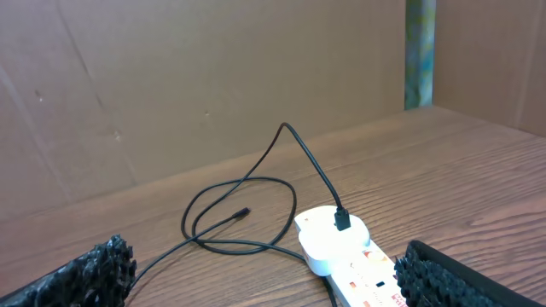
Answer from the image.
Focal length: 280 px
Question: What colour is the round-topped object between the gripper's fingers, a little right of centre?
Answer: White

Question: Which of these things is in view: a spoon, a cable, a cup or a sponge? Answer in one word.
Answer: Cable

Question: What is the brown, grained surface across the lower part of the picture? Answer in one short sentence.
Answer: It is a wooden tabletop.

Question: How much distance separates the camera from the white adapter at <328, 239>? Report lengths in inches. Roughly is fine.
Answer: 11 in

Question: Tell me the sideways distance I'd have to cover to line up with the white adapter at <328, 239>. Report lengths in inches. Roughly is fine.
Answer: right by 2 in

